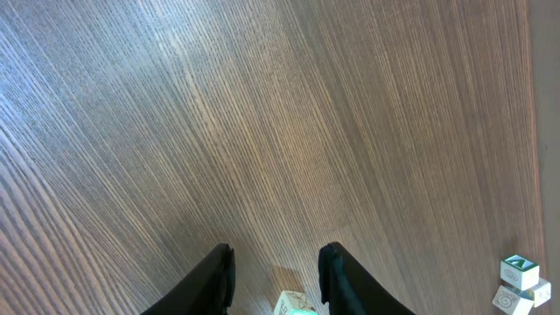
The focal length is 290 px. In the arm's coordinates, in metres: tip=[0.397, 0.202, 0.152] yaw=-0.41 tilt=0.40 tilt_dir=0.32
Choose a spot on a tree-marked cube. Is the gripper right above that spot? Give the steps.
Tree-marked cube: pixel (520, 269)
Going straight down, the gripper lands at: (223, 160)
Offset right in the picture ~ 0.383 m
Offset up in the picture ~ -0.165 m
Picture right, in the arm's axes = (cos(yaw), sin(yaw)) = (cos(-0.41), sin(-0.41)) = (0.917, -0.399)
Picture up, in the arm's axes = (-sin(yaw), cos(yaw)) = (0.399, 0.917)
Move = offset right * picture right + offset up * picture up = 0.383 * (0.917, -0.399) + (-0.165) * (0.399, 0.917) = (0.285, -0.304) m
New position = tip + move = (0.397, 0.202) + (0.285, -0.304) = (0.682, -0.102) m
Length of the move = sqrt(0.285**2 + (-0.304)**2) = 0.417 m
Lined up (within 0.02 m)? 0.417 >= 0.02, so no
